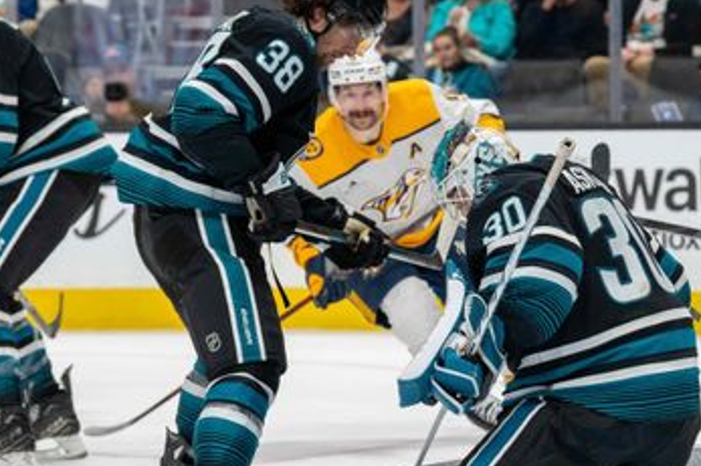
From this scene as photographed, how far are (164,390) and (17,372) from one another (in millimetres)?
3522

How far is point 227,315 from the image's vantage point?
8976mm

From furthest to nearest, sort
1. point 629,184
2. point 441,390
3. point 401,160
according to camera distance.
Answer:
point 629,184
point 401,160
point 441,390

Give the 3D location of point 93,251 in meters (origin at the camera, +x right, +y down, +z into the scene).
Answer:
(-1.00, 0.07, 18.63)

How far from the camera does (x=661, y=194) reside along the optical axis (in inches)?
687

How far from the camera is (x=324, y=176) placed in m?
11.8

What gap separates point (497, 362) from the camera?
833 centimetres

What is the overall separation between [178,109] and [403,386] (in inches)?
36.5

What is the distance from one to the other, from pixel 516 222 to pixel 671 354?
1.60ft

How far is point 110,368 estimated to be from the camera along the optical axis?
16246 mm

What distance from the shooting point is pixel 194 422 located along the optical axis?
31.0 feet

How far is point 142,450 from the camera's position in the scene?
1249cm

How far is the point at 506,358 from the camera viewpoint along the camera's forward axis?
8.58m

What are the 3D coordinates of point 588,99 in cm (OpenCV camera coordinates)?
(89, -50, 1777)

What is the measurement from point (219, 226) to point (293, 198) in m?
0.18

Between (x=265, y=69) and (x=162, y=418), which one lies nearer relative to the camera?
(x=265, y=69)

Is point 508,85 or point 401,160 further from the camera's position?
point 508,85

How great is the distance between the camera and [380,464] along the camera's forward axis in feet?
38.8

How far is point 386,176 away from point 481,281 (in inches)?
138

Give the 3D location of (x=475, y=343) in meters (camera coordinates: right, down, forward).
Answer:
(0.21, 0.19, 8.12)

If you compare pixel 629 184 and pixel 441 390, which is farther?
pixel 629 184

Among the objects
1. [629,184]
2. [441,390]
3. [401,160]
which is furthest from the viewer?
[629,184]

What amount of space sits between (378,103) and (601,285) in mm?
3318
